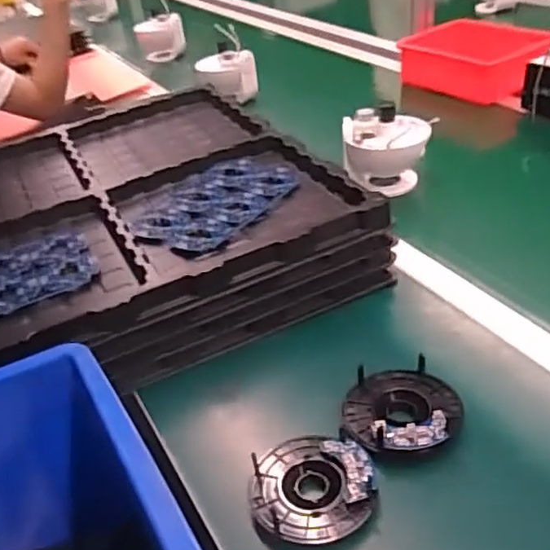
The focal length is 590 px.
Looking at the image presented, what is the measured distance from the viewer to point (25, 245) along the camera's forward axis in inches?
29.37

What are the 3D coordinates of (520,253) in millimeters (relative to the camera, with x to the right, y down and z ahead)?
(434, -28, 1076)

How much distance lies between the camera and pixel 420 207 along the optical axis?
45.38 inches

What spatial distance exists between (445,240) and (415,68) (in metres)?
0.346

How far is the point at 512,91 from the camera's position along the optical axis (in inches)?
43.05

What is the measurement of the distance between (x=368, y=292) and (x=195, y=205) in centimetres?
24.6

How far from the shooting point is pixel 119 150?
992mm

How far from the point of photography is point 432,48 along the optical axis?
119.6 centimetres

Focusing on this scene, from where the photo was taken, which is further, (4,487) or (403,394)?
(4,487)

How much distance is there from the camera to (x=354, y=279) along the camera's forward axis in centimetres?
67.5

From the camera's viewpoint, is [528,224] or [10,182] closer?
[10,182]

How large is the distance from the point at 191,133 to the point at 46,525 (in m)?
0.650

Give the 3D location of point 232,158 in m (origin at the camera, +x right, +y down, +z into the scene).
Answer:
(-0.062, -0.154, 0.868)

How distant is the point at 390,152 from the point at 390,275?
0.730 feet

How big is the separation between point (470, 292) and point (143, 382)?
0.375m

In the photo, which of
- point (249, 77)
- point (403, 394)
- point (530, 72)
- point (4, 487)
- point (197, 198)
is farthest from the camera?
point (249, 77)

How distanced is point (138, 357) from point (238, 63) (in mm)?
841

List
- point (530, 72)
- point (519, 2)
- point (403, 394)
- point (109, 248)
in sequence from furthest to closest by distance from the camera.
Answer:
point (519, 2)
point (530, 72)
point (109, 248)
point (403, 394)

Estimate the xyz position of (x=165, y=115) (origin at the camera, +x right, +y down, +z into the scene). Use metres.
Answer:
(-0.190, -0.260, 1.066)

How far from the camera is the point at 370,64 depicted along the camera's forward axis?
167.2 centimetres

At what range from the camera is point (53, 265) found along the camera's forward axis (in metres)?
0.687

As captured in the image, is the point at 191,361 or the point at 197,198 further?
the point at 197,198

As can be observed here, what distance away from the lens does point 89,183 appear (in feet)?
2.730
